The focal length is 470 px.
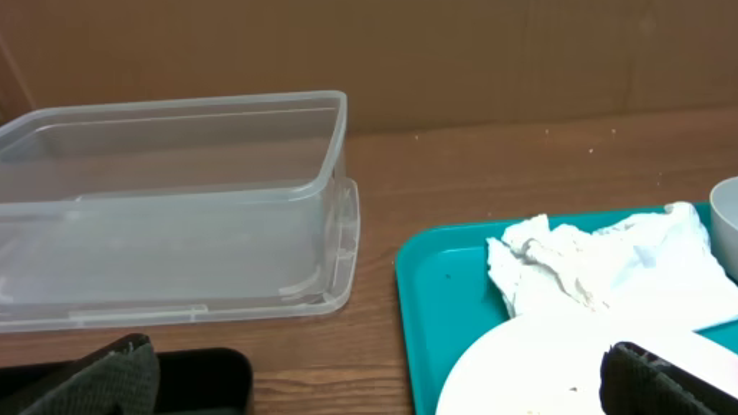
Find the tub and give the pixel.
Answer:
[137,194]

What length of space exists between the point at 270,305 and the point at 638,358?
0.291 m

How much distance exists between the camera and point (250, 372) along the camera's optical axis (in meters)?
0.253

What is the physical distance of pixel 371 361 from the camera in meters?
0.300

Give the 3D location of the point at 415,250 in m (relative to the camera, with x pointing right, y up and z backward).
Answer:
(0.037, -0.034, -0.373)

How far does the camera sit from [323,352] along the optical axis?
1.017 ft

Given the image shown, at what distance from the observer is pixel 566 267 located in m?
0.313

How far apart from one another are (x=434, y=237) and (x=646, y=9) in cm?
40.6

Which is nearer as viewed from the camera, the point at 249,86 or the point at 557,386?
the point at 557,386

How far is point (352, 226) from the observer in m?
0.420

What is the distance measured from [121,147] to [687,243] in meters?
0.501

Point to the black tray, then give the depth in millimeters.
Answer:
[194,395], 276 millimeters

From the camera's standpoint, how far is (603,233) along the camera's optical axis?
0.341m

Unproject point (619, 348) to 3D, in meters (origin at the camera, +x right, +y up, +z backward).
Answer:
(0.049, -0.027, -0.090)

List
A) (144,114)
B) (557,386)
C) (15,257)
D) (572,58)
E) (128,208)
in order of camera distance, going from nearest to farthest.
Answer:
(557,386), (128,208), (15,257), (144,114), (572,58)

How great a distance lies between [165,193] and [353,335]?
0.291 m

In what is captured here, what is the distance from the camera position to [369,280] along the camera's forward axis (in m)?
0.366

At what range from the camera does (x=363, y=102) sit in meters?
0.597

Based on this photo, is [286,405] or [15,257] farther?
[15,257]
